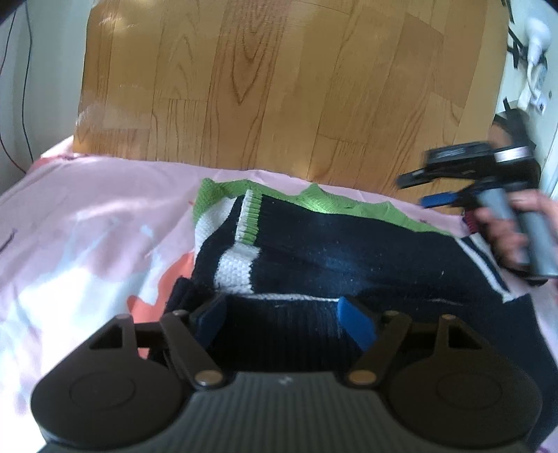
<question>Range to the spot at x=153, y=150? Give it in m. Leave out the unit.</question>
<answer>0.348</answer>
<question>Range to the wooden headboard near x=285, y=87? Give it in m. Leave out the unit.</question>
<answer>0.334</answer>
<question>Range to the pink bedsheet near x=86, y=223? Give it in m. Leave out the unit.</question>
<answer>0.192</answer>
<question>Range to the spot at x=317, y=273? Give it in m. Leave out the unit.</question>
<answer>0.186</answer>
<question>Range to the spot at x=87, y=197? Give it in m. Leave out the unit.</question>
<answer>0.227</answer>
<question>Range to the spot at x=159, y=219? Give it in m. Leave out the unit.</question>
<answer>0.226</answer>
